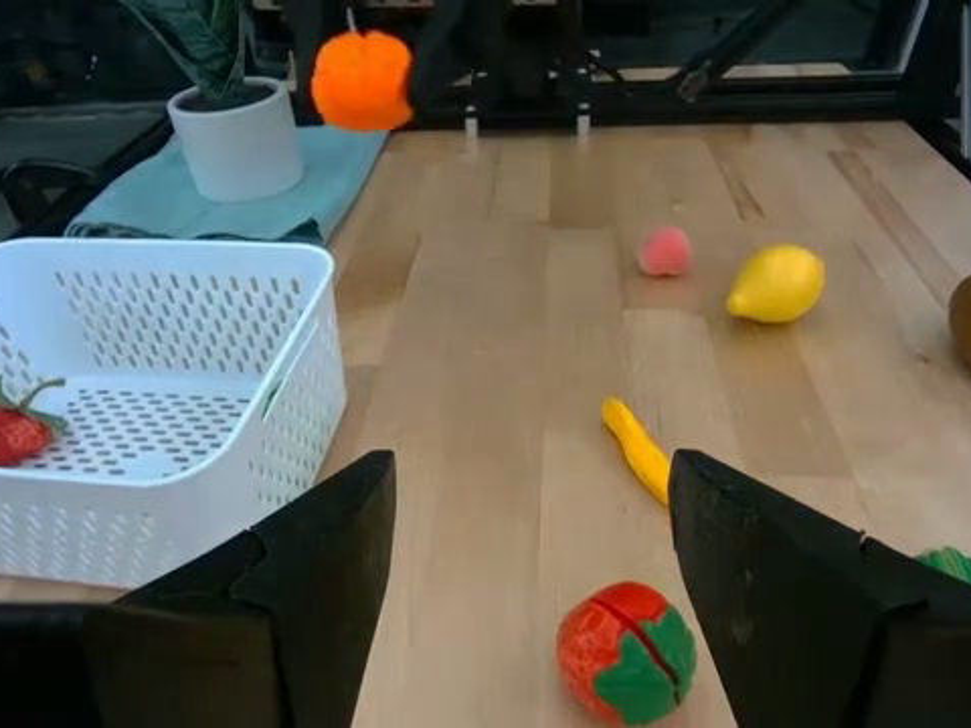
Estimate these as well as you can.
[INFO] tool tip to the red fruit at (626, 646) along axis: 6 cm
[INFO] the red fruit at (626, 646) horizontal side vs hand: right
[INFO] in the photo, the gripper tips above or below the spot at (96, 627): above
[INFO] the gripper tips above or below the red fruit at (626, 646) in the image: above
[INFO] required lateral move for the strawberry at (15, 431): left
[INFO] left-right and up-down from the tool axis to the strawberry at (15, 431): left by 24 cm, down by 8 cm
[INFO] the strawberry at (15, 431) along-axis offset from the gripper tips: 19 cm
